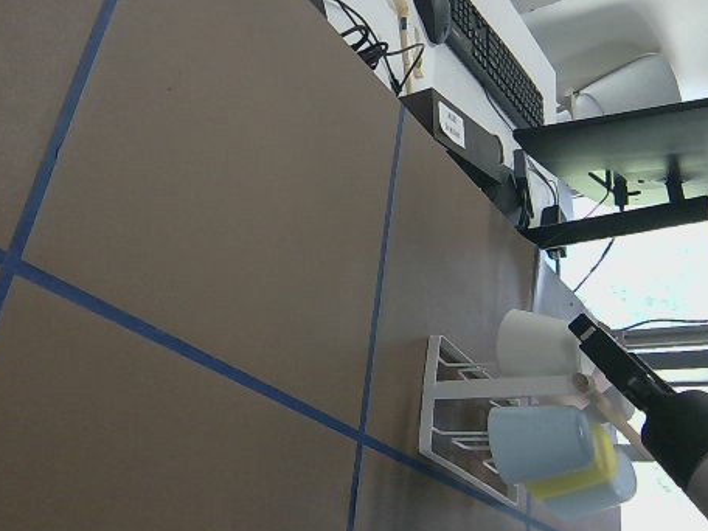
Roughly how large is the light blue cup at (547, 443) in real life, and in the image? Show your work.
Real span ≈ 9.5 cm
Endpoints: (492, 446), (592, 441)
Span in pixels = √((592 − 492)² + (446 − 441)²) = 100 px
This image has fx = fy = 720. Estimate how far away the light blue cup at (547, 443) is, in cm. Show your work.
Distance from the camera = focal length × real span / span in pixels = 720 × 9.5 / 100 = 68.4 cm
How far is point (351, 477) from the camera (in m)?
0.658
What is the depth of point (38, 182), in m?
0.463
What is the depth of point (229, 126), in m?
0.621
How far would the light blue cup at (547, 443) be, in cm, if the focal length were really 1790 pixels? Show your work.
Distance from the camera = focal length × real span / span in pixels = 1790 × 9.5 / 100 = 170.1 cm
